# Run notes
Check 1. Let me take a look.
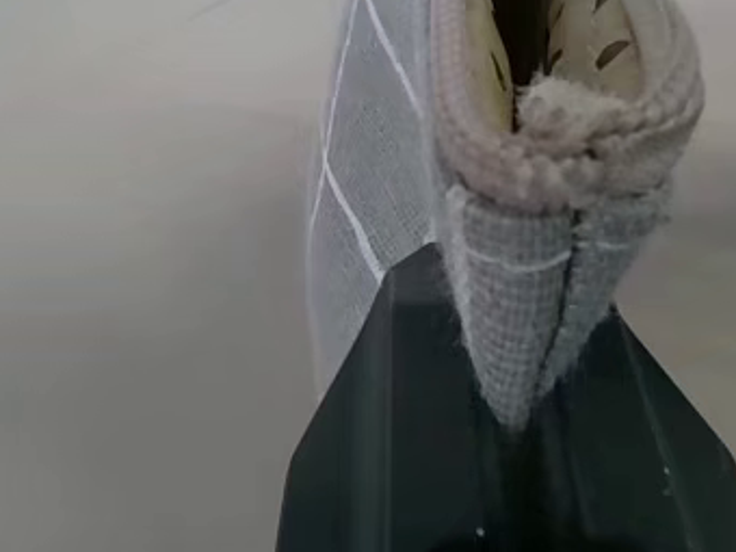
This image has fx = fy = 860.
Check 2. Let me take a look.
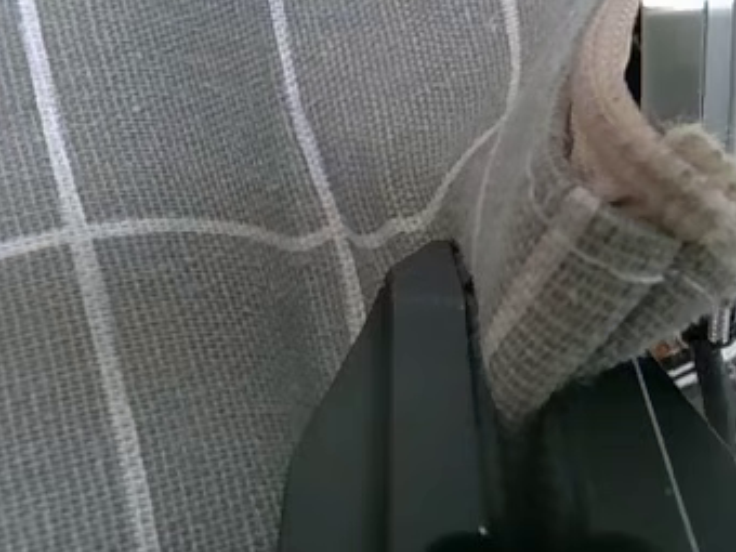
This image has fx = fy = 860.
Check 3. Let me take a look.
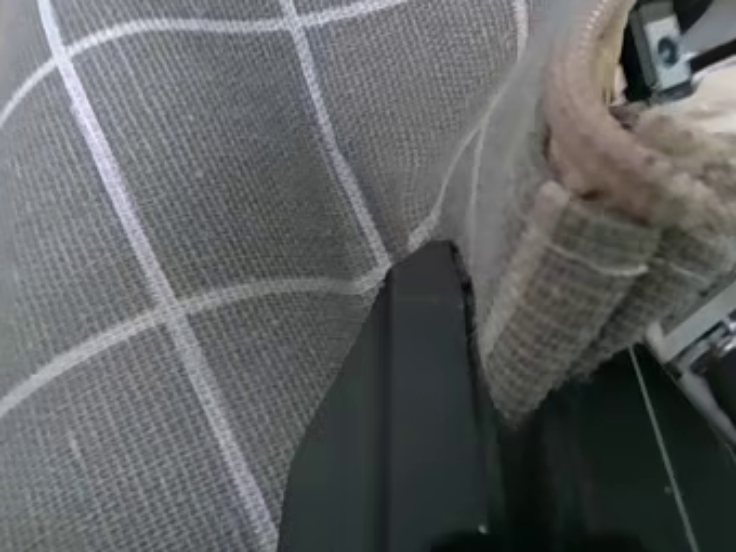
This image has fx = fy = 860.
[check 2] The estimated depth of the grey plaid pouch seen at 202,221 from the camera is 10 cm.
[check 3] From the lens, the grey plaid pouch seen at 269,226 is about 10 cm away.
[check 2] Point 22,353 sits 8 cm from the camera.
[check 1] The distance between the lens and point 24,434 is 19 cm.
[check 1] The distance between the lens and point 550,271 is 6 cm.
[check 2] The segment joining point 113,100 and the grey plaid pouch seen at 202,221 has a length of 2 cm.
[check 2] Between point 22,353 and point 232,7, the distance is 5 cm.
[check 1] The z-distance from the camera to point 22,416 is 19 cm.
